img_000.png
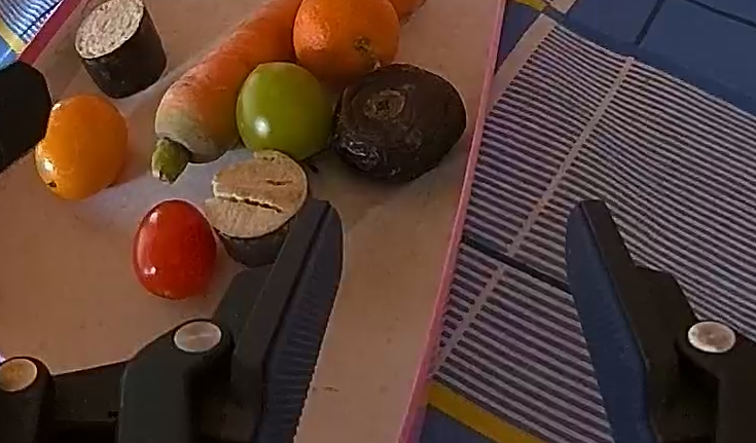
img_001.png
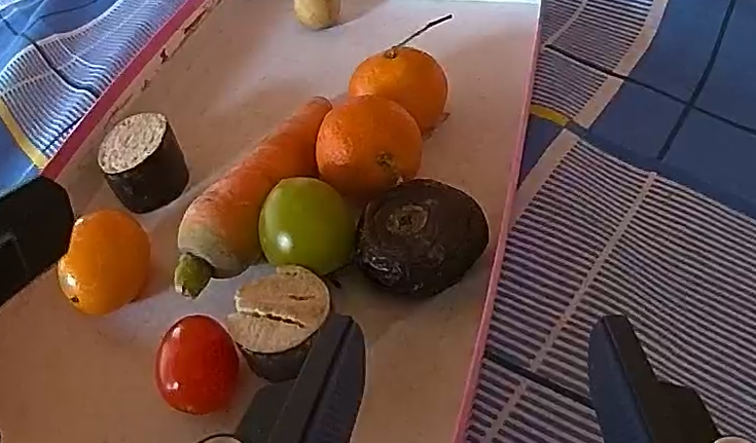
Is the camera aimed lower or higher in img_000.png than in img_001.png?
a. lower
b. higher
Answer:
a. lower
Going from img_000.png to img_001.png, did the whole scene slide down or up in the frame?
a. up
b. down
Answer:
b. down
